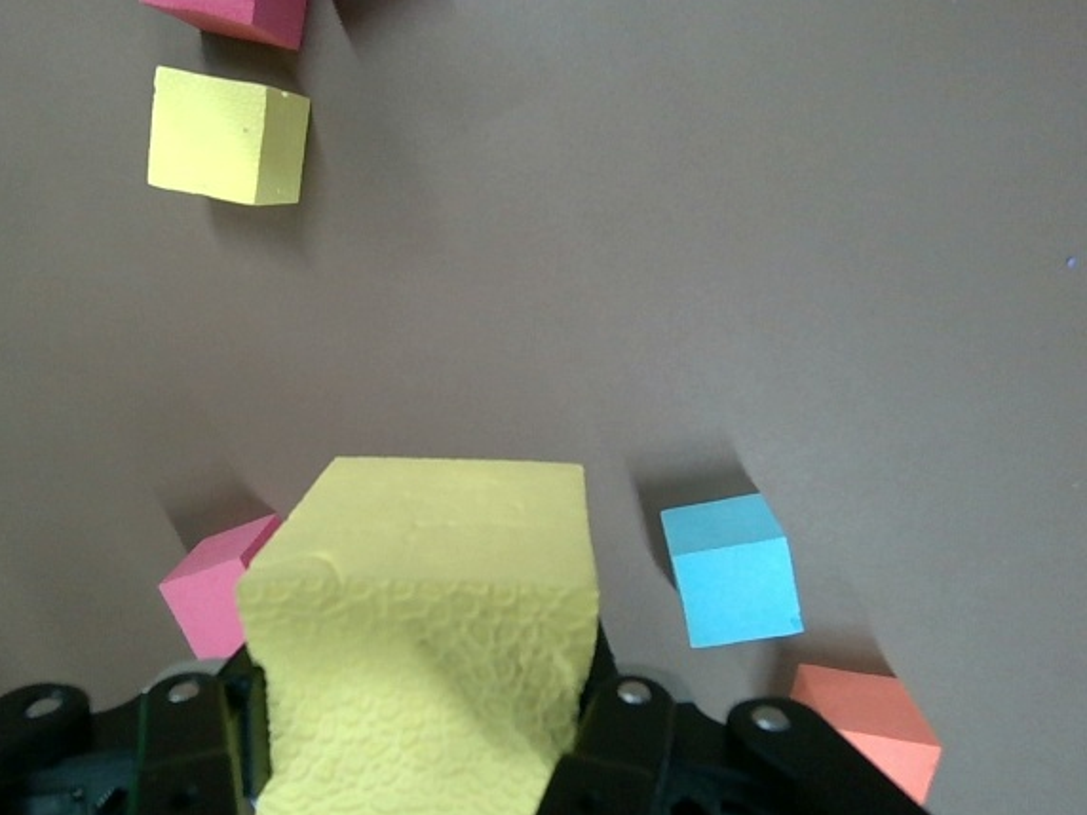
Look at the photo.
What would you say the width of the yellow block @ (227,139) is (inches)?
2 inches
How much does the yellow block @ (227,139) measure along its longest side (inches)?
3 inches
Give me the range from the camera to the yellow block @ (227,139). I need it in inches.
14 inches
